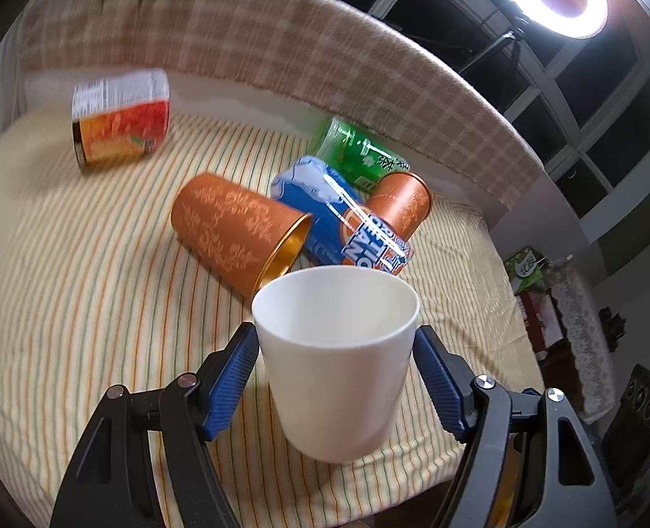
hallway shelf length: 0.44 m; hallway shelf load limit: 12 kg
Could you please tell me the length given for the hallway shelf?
The hallway shelf's length is given as 0.44 m.
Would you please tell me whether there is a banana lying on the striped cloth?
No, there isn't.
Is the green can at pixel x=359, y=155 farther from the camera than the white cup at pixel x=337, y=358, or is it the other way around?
That's the green can.
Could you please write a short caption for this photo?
A gripper reaches toward a cup on a striped cloth, with more cups and packages scattered behind it.
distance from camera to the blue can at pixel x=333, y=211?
It's about 19.6 centimetres away.
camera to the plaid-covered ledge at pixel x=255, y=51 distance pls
Around 21.2 centimetres.
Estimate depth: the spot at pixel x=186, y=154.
23.4 centimetres, roughly.
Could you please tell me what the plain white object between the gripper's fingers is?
It is a white cup.
